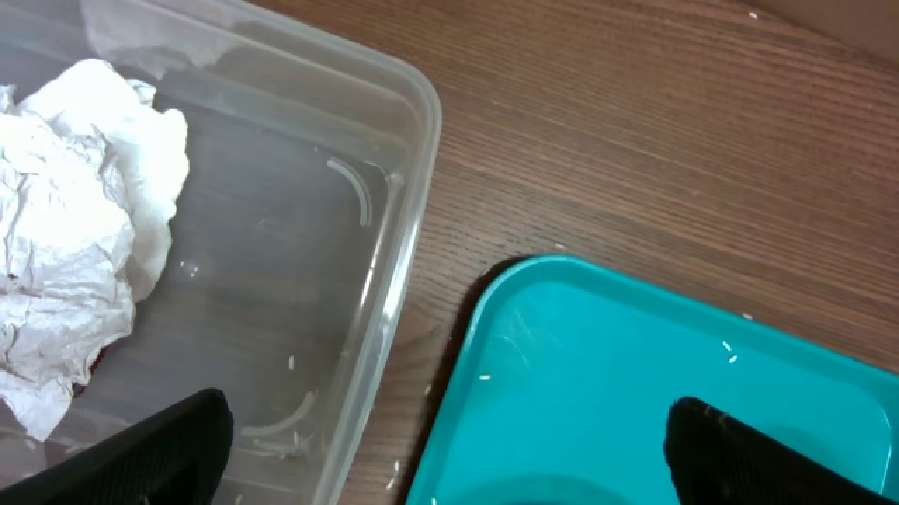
Prompt: What three-part shift, in the hand's frame, reaches the white tissue located at (92, 147)? No need to be exact.
Response: Left 15cm; up 3cm; forward 11cm.

Prompt: Work out how far the gripper fingertips are from the teal tray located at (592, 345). No need to be exact.
Response: 19cm.

